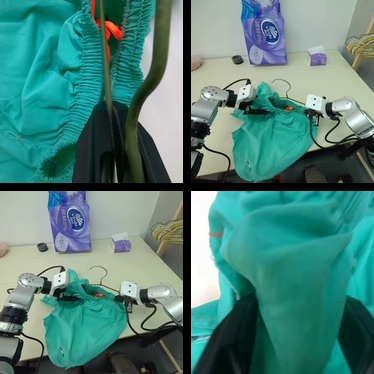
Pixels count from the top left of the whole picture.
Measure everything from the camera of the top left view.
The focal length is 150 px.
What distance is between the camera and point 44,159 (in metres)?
0.083

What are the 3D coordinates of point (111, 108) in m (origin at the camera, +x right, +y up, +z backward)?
(0.011, -0.009, -0.083)

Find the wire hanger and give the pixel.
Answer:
(104, 57)

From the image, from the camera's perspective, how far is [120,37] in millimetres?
99

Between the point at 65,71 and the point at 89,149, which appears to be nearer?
the point at 89,149

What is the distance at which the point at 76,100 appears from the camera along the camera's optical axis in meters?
0.105

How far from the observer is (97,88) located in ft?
0.345

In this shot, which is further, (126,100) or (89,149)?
(126,100)

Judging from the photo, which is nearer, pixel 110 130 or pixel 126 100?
pixel 110 130

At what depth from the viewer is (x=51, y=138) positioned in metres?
0.105

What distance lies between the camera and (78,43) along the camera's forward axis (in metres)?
0.109

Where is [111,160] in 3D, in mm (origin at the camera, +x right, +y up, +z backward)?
(8, -28, -60)

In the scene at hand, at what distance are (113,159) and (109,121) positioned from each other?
0.67 inches

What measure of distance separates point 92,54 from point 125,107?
0.048 m

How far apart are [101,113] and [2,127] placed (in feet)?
0.249

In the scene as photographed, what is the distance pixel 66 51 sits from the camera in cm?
11.2

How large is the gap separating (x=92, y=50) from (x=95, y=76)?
0.062 feet

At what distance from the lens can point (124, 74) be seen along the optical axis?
0.337 ft
